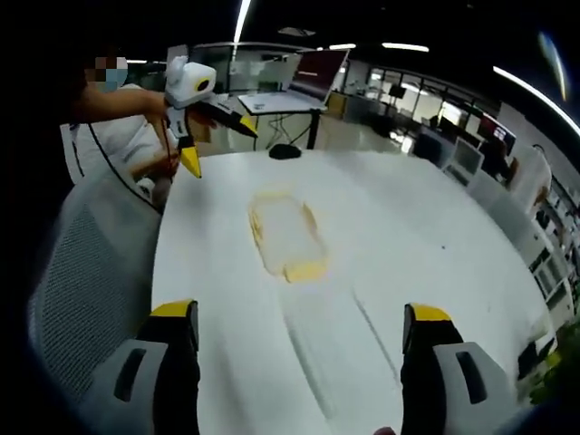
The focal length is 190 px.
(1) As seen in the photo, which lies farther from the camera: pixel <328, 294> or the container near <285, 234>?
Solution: the container near <285, 234>
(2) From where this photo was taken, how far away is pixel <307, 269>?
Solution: about 11.2 inches
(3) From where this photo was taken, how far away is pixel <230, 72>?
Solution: about 155.3 inches
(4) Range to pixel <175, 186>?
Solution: about 15.8 inches
